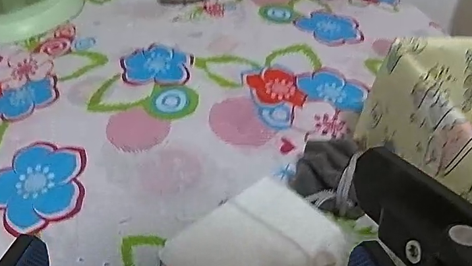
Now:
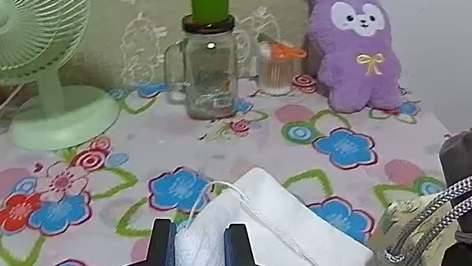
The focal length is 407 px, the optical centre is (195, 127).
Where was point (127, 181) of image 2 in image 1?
[96, 61]
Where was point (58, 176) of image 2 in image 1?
[20, 64]
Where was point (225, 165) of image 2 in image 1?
[202, 41]
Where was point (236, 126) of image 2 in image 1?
[210, 8]
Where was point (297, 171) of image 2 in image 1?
[281, 46]
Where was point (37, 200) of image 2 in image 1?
out of view
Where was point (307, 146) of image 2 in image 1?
[288, 24]
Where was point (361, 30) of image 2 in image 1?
out of view
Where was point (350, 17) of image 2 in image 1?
out of view
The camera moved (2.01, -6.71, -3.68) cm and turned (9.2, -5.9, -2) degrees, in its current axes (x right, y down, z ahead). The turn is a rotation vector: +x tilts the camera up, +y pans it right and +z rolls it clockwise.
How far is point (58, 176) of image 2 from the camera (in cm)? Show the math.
In image 1: (20, 64)
Lens distortion: too large to triangulate
Depth by eye ~ 48.4 cm
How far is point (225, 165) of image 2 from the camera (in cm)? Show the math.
In image 1: (202, 41)
Lens distortion: small
With the camera's turn undone = (202, 41) rotated by (-9.2, 5.9, 2) degrees = (245, 108)
Shift in y = 108 - 165 = -57 px
Pixels from centre = 108 - 127 = -19 px
Depth = (focal length * move down - pixels from centre * move ahead) / shift = (407 * (-6.71) - (-19) * (-3.68)) / (-57) = (-2730.97 - 69.92) / (-57) = -2800.89 / (-57) = 49.1 cm
